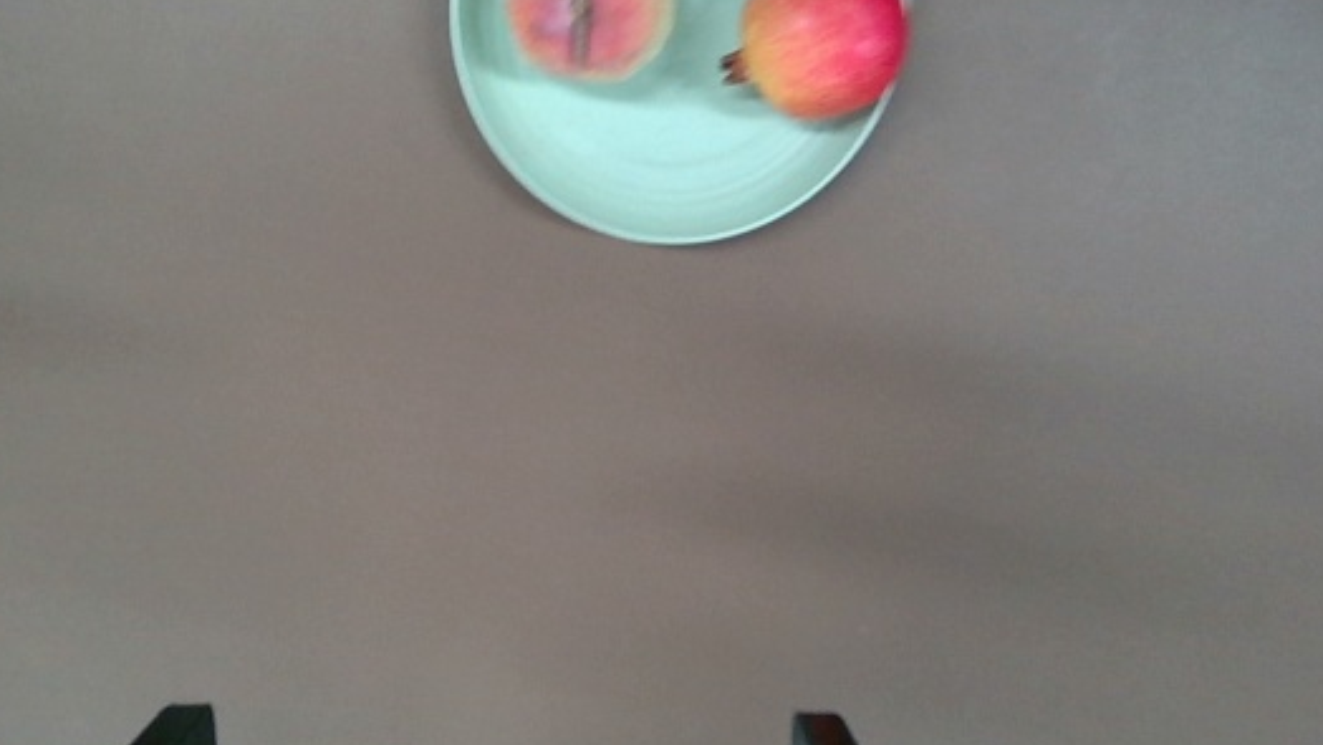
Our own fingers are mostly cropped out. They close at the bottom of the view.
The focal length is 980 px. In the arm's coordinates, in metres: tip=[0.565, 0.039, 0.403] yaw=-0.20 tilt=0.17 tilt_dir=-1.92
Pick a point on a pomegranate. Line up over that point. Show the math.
Pomegranate: at (819, 51)
Going straight down, the gripper lands at: (567, 285)
Offset right in the image ≈ 0.116 m
Offset up in the image ≈ 0.122 m
Image right, in the arm's axes = (cos(yaw), sin(yaw)) = (cos(-0.20), sin(-0.20)) = (0.980, -0.199)
Image up, in the arm's axes = (-sin(yaw), cos(yaw)) = (0.199, 0.980)
Move = offset right × image right + offset up × image up = 0.116 × (0.980, -0.199) + 0.122 × (0.199, 0.980) = (0.138, 0.096) m
New position = tip + move = (0.565, 0.039) + (0.138, 0.096) = (0.703, 0.135) m
Length of the move = √(0.138² + 0.096²) = 0.168 m
Lined up to begin with (within 0.02 m)? 0.168 ≥ 0.02, so no
